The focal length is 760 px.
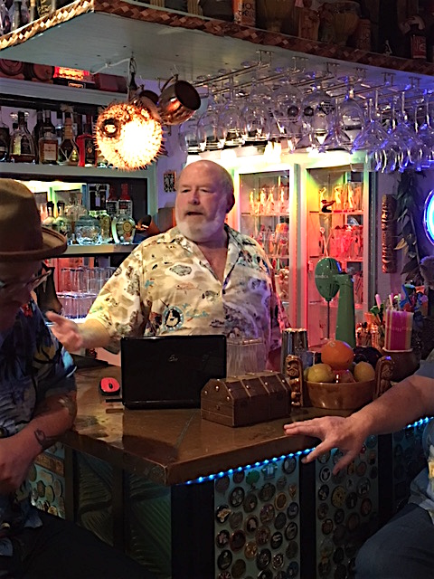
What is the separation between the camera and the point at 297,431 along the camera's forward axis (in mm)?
2305

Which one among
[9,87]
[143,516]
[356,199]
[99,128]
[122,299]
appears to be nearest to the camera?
[143,516]

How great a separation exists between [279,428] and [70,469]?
77cm

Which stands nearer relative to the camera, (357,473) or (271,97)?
(357,473)

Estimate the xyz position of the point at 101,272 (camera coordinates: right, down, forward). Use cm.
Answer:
(-81, -12, 529)

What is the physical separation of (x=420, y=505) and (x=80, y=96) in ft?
12.9

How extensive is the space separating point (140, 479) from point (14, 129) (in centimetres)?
344

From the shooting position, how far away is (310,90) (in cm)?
379

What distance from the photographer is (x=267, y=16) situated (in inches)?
124

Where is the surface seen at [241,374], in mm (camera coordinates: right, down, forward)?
(91, 308, 2752)

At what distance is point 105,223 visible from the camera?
17.6 feet

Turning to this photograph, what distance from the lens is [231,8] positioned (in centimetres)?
306

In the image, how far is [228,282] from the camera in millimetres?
3330

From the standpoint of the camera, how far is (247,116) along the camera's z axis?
3.48 m

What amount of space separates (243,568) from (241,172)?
5.61m

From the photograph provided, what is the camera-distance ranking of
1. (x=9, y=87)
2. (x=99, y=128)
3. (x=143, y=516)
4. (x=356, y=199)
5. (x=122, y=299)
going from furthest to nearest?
1. (x=356, y=199)
2. (x=9, y=87)
3. (x=99, y=128)
4. (x=122, y=299)
5. (x=143, y=516)

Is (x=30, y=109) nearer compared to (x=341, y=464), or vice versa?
(x=341, y=464)

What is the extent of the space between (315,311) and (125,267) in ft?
13.5

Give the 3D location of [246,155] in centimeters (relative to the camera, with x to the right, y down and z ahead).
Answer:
(29, -132, 743)

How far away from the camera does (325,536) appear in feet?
8.39

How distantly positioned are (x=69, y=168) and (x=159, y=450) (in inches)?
137

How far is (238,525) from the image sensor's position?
228 centimetres

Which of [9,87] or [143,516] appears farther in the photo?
[9,87]
